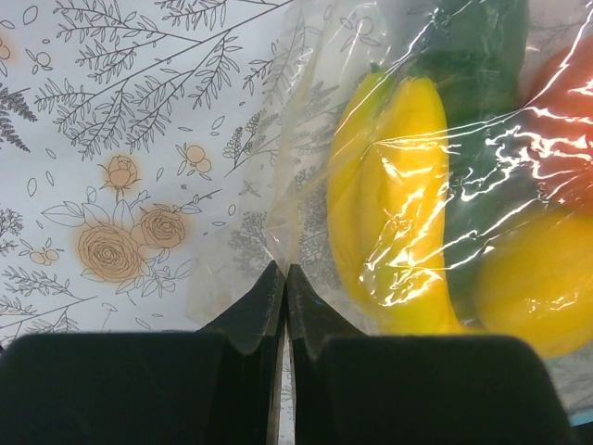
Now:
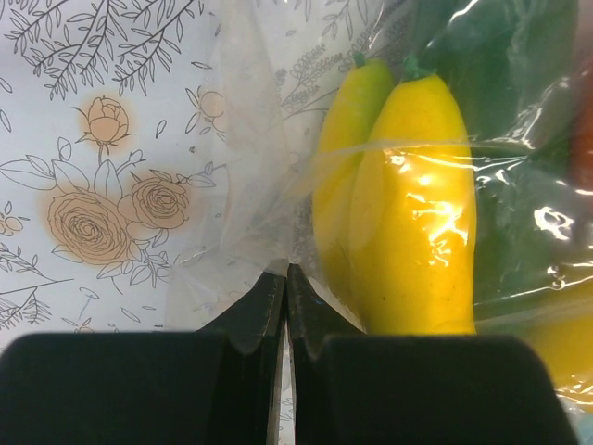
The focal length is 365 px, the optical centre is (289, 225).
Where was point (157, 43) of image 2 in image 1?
[154, 117]
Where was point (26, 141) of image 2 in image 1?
[64, 191]
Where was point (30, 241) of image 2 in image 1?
[64, 268]
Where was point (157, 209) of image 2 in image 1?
[160, 233]
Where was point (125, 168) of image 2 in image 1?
[135, 204]
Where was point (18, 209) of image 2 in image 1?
[56, 243]
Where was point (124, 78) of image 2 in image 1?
[133, 142]
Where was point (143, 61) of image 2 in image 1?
[145, 130]
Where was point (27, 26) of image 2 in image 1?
[68, 114]
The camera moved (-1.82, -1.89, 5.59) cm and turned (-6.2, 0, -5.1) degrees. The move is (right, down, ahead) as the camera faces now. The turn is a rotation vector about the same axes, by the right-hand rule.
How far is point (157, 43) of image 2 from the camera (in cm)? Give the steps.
In image 1: (154, 117)
Lens distortion: small
Without the rotation = (154, 117) rotated by (6.2, 0, 5.1) degrees = (161, 60)
Disparity in y = 60 - 43 = 17 px
Pixels from centre = 60 - 225 = -165 px
Depth = (focal length * move down - pixels from centre * move ahead) / disparity = (365 * (-1.89) - (-165) * 5.59) / 17 = (-689.85 - (-922.35)) / 17 = 232.5 / 17 = 13.7 cm
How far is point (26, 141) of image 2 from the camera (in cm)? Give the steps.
In image 1: (64, 191)
Lens distortion: small
Without the rotation = (64, 191) rotated by (6.2, 0, 5.1) degrees = (65, 130)
Disparity in x = 65 - 26 = 39 px
Pixels from centre = 65 - 289 = -224 px
Depth = (focal length * move right - pixels from centre * move ahead) / disparity = (365 * (-1.82) - (-224) * 5.59) / 39 = (-664.3 - (-1252.16)) / 39 = 587.86 / 39 = 15.1 cm
